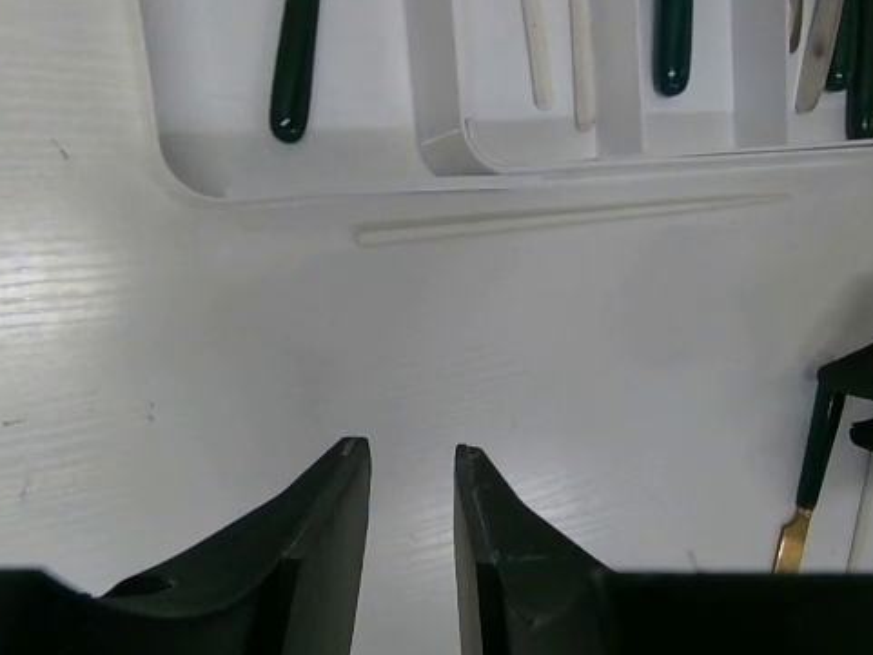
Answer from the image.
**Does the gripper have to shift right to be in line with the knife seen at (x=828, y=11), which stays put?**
yes

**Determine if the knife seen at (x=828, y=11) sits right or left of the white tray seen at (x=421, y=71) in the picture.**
right

